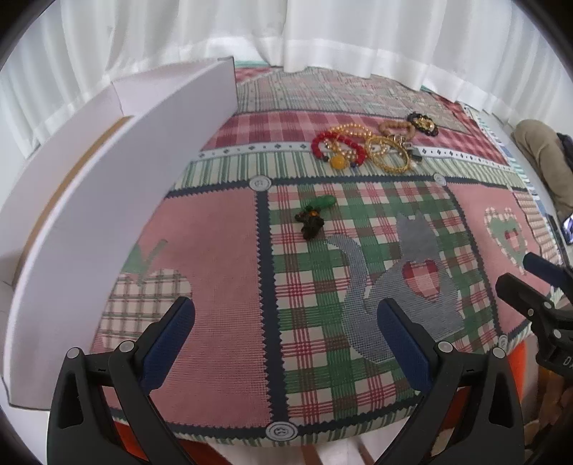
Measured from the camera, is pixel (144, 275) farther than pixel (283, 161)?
Nope
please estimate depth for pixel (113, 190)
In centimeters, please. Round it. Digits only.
14
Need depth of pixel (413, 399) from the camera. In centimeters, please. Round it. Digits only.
12
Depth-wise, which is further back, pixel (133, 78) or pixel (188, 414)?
pixel (133, 78)
